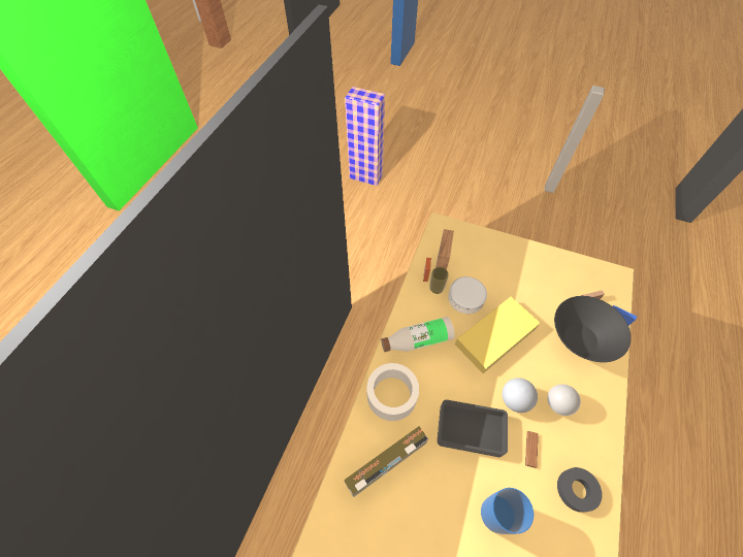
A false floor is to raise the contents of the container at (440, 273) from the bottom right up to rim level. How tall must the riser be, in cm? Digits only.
5.8
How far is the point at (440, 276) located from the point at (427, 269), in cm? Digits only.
4.3
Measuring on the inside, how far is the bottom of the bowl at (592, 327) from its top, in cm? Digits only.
5.7
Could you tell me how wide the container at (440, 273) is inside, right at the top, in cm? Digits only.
3.4
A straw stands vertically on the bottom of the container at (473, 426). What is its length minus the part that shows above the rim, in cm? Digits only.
2.5
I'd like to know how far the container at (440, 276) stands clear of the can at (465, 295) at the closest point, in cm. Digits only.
1.2
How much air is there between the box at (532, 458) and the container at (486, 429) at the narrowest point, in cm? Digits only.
4.1
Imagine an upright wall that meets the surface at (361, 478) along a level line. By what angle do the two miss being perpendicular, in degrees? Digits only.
1
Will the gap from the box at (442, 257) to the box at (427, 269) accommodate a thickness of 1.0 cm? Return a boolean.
true
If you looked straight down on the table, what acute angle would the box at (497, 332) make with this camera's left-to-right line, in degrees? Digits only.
38
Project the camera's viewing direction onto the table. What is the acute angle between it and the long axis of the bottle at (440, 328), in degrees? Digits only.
74
